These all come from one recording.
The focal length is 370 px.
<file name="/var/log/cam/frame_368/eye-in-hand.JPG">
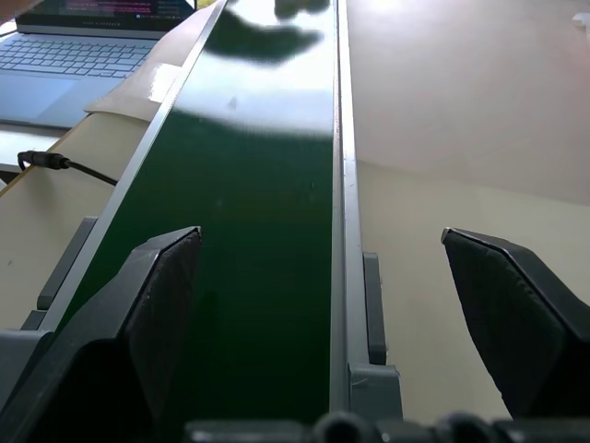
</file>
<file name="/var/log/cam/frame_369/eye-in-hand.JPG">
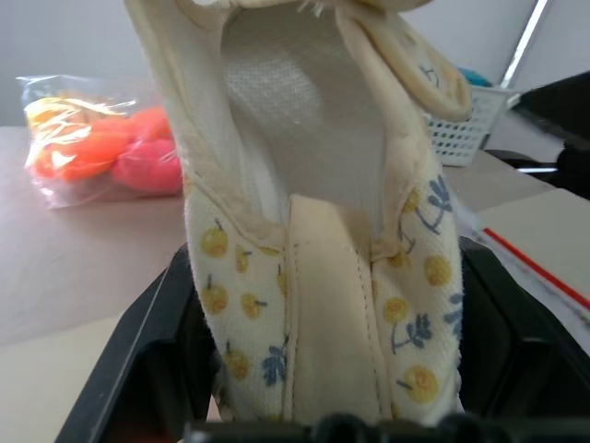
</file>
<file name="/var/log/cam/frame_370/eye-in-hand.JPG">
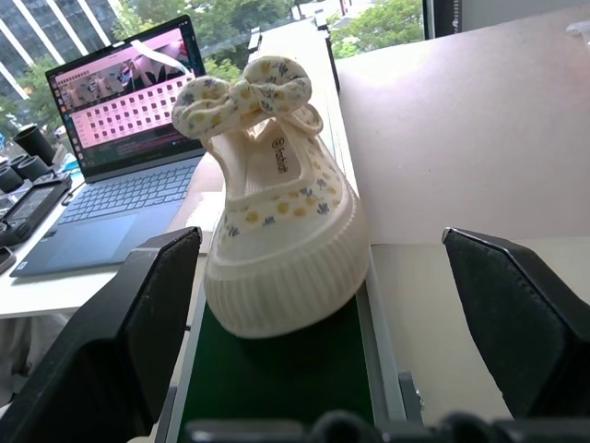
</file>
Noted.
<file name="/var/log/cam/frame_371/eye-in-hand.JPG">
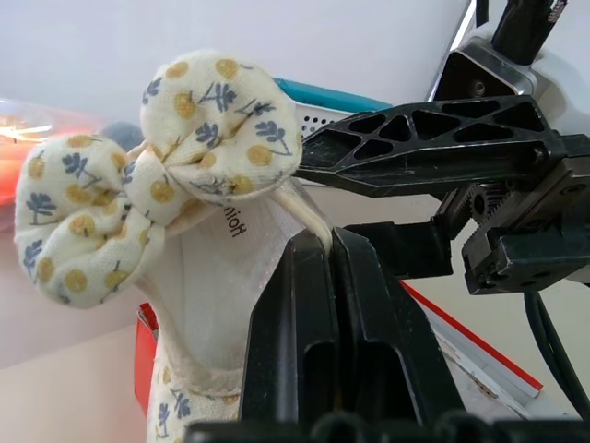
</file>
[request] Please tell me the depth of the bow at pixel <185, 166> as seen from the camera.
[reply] roughly 2.8 inches
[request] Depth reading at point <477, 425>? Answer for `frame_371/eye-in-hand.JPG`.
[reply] roughly 1.8 inches
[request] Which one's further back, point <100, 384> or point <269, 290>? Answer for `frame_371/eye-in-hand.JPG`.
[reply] point <100, 384>
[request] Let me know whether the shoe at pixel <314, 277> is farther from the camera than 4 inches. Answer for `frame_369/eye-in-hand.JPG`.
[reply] no
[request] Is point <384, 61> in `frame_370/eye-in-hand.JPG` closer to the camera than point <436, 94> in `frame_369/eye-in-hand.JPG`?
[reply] no
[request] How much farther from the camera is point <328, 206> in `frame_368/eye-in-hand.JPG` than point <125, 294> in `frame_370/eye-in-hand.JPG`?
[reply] 2.7 inches
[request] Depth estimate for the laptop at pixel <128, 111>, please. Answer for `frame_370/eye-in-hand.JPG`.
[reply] roughly 24.7 inches
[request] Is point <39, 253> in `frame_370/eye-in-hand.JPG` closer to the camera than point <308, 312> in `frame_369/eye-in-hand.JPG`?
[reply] no
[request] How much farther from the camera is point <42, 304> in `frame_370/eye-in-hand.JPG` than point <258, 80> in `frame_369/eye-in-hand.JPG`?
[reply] 14.0 inches
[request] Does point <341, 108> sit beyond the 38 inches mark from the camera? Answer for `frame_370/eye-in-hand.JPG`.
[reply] no
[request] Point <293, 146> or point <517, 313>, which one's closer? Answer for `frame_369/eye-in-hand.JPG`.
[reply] point <517, 313>
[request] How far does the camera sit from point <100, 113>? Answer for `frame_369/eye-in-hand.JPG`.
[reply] roughly 13.9 inches
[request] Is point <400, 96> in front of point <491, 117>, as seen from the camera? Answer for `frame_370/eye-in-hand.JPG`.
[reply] no
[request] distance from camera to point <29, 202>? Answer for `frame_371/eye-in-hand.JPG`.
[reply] roughly 2.9 inches
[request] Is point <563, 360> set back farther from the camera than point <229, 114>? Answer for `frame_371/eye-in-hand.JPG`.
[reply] yes
